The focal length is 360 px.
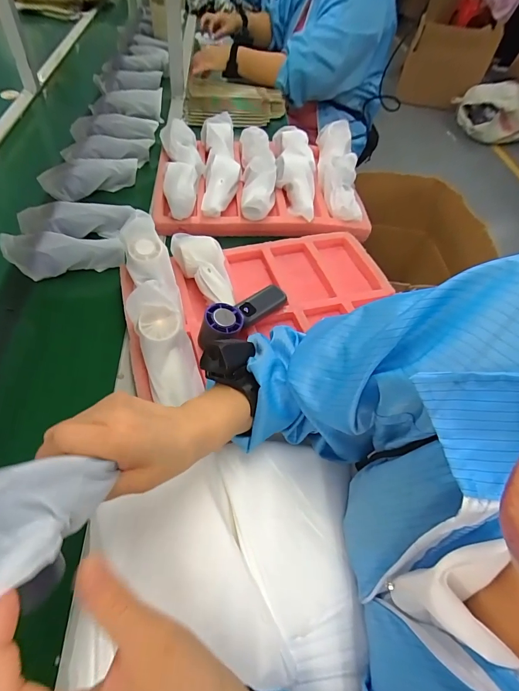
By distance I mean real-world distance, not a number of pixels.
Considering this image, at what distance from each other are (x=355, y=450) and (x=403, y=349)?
17.2 centimetres

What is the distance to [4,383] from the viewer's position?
0.557m

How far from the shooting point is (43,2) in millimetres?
1271

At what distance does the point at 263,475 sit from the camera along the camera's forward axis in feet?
1.257

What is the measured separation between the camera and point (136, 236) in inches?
21.39

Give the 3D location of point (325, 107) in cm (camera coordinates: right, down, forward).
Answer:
(19.4, -73.3, 123.3)

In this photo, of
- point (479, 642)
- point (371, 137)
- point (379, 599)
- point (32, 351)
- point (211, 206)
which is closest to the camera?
point (479, 642)

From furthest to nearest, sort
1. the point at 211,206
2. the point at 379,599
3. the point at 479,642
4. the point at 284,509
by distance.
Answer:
the point at 211,206 → the point at 284,509 → the point at 379,599 → the point at 479,642

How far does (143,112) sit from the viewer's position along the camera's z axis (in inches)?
37.18

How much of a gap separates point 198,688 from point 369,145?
5.075 ft

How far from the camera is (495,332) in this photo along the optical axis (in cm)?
21.0

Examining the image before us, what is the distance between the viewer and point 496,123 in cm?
236.0

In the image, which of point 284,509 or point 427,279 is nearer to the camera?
point 284,509

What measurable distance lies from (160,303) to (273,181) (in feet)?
1.366

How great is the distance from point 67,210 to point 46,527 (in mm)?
611

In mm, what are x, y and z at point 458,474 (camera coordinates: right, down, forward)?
(104, 71, 197)

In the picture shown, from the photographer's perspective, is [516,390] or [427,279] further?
[427,279]

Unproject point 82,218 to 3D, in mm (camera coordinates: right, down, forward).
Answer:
(-322, -223, 634)

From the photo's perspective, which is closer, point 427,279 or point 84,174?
point 84,174

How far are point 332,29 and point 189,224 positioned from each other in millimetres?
796

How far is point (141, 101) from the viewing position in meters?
0.922

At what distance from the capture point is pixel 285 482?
38.2 centimetres

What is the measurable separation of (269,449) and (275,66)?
1133 millimetres
